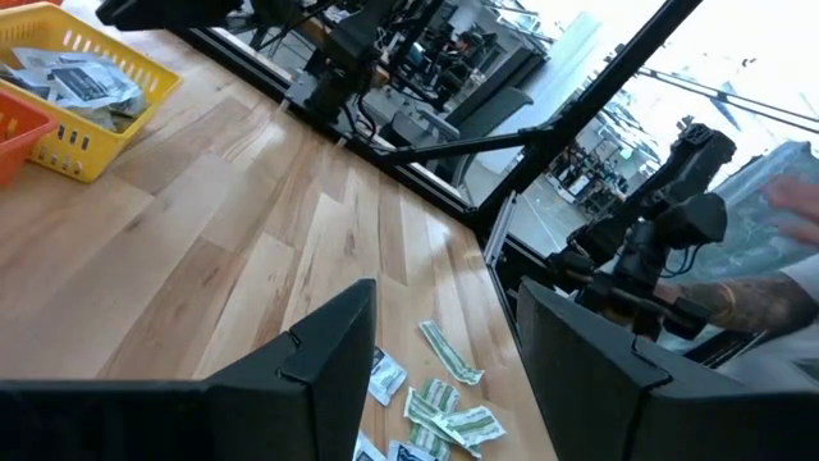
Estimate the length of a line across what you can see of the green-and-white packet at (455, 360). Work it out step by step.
Actual span: about 8.5 cm
Edge pixels: (420, 326), (478, 382)
Apparent span = sqrt((478 - 420)^2 + (382 - 326)^2) = 81 px
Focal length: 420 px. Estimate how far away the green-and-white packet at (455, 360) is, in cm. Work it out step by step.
Depth = focal length * actual span / apparent span = 420 * 8.5 / 81 = 44.1 cm
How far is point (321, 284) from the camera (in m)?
0.400
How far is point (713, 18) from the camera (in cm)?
341.3
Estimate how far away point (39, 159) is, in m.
0.289
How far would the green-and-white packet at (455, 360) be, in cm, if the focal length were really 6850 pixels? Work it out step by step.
Depth = focal length * actual span / apparent span = 6850 * 8.5 / 81 = 718.8 cm
